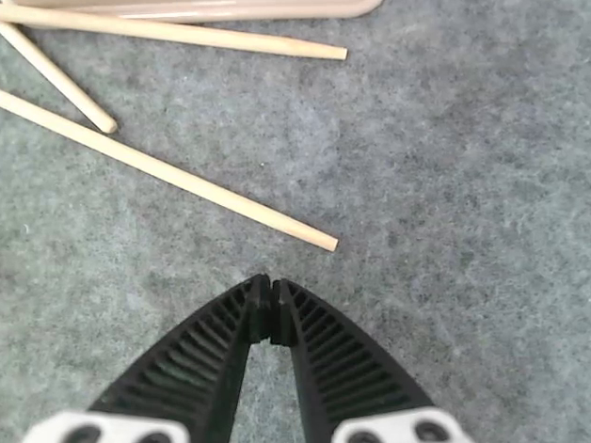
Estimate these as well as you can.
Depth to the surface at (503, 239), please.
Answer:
Somewhere near 5.5 in.
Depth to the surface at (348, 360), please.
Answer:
Somewhere near 3.7 in.
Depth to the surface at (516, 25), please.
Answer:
Somewhere near 5.9 in.
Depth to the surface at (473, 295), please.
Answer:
Somewhere near 5.4 in.
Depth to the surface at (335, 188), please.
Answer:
Somewhere near 5.7 in.
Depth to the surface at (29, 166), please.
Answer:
Somewhere near 5.9 in.
